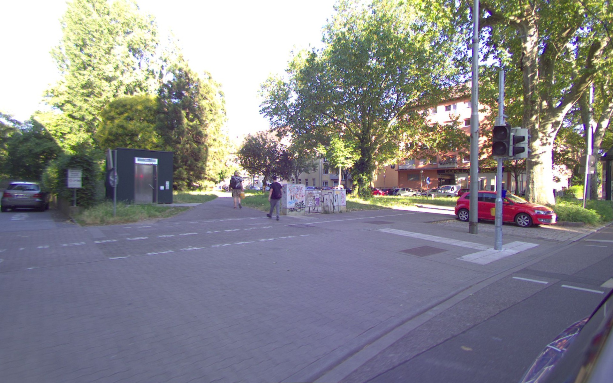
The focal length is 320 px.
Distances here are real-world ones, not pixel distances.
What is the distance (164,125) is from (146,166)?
18636 millimetres

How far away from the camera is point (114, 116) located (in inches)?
1369

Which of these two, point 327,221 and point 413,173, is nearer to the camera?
point 327,221

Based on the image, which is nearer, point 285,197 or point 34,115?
point 285,197

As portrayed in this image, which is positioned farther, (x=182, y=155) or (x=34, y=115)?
(x=34, y=115)

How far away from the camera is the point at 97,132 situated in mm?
33921

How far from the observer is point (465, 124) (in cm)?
5127

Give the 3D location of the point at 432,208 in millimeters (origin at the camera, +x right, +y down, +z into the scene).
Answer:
(8457, 1268, 20606)

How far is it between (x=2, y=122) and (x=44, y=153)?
34.5 feet

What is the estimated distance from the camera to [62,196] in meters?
13.4

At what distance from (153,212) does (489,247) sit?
11712mm

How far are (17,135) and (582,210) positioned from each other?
75793mm

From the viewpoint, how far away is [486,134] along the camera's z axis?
49.1 m

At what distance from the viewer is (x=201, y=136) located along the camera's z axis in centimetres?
3494

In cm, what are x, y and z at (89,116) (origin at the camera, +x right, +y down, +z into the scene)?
(-3081, -987, 4581)

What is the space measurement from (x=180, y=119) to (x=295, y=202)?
75.8 feet

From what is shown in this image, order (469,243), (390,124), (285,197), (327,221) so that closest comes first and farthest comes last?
(469,243)
(327,221)
(285,197)
(390,124)

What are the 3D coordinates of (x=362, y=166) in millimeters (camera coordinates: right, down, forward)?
(7317, -2459, 38669)

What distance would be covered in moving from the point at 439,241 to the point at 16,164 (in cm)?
7831

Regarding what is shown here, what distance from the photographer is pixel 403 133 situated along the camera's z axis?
1637 inches

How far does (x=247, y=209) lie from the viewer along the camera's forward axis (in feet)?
50.9

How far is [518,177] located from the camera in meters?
40.8

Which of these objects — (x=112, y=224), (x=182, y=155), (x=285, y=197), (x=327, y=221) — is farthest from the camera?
(x=182, y=155)
